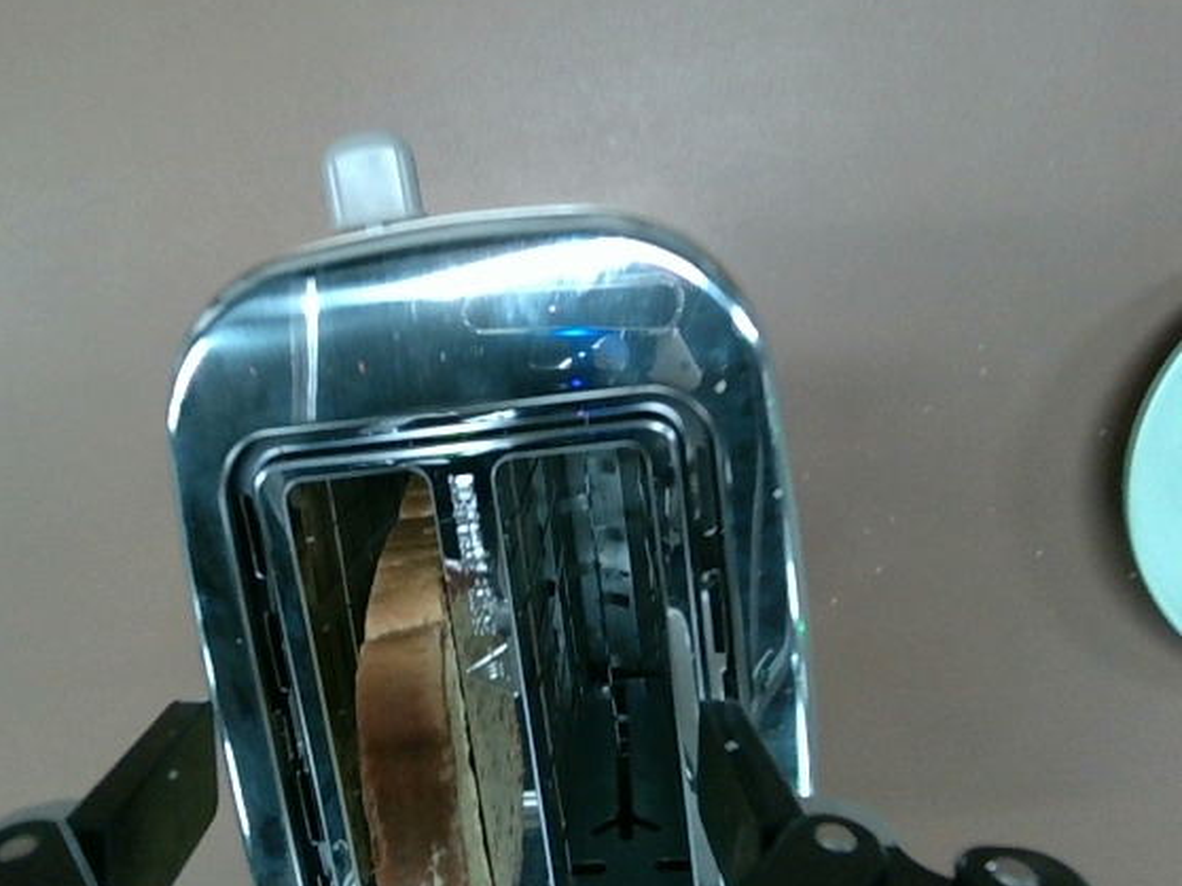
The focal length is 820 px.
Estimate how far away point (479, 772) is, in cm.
20.4
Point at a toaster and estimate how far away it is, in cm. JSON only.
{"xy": [558, 367], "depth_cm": 18.6}
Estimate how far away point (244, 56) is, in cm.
36.0
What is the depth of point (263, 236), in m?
0.37
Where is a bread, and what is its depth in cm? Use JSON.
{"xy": [441, 853], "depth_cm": 16.3}
